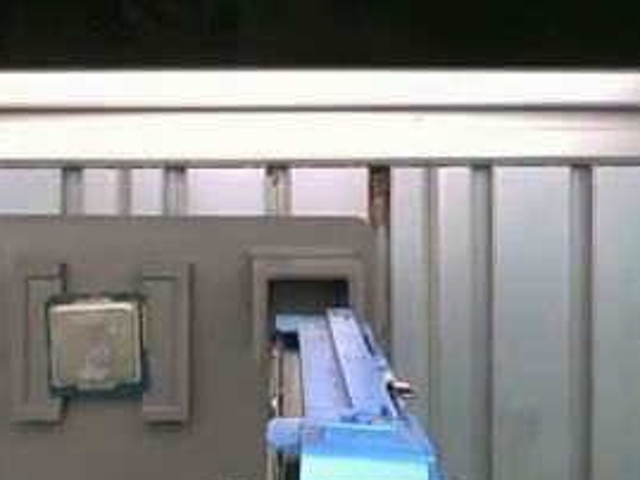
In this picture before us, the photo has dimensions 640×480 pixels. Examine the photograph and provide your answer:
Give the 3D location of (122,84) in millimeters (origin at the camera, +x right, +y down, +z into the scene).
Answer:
(-76, -60, 358)

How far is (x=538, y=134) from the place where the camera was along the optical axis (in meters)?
0.370

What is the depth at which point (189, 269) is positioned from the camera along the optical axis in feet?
1.144

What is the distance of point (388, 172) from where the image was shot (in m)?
0.369

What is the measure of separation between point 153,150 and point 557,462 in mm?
200

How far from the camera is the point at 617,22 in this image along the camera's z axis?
1203 millimetres

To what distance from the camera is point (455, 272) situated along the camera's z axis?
0.372 m

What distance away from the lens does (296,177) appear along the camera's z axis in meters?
0.365

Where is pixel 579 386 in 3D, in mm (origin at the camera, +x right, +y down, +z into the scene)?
(102, 57, 378)

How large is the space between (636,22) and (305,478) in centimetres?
118.3

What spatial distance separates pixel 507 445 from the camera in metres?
0.378

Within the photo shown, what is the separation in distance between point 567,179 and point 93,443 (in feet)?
0.684

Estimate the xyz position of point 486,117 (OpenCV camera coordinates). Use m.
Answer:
(0.065, -0.048, 0.368)

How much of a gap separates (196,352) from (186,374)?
11mm

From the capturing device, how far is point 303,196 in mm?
365

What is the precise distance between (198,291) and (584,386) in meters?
0.155

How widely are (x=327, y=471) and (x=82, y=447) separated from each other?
24.0cm

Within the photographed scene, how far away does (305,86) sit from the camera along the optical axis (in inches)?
14.25
